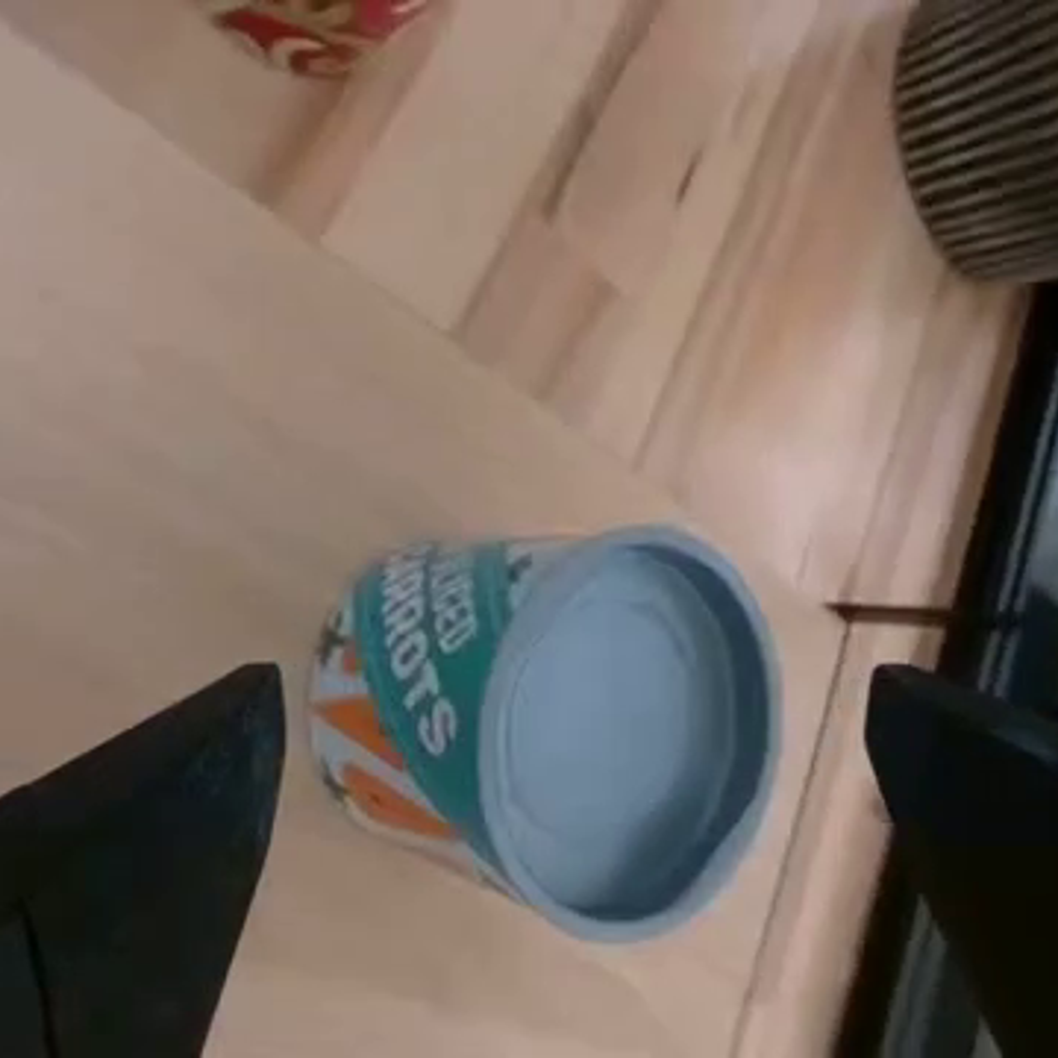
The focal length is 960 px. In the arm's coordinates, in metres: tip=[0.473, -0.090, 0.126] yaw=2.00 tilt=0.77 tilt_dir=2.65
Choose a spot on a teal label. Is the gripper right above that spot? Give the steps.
Teal label: pixel (427, 683)
Spot straight below the gripper: (285, 664)
Error right in the image ≈ 0.005 m
Error up in the image ≈ -0.001 m
Image right, in the arm's axes = (cos(yaw), sin(yaw)) = (cos(2.00), sin(2.00)) = (-0.416, 0.909)
Image up, in the arm's axes = (-sin(yaw), cos(yaw)) = (-0.909, -0.416)
Move = error right × image right + error up × image up = 0.005 × (-0.416, 0.909) + (-0.001) × (-0.909, -0.416) = (-0.001, 0.005) m
Target = tip + move = (0.473, -0.090) + (-0.001, 0.005) = (0.472, -0.085) m
Length of the move = √((-0.001)² + 0.005²) = 0.005 m
Lined up (within 0.02 m)? 0.005 < 0.02, so yes
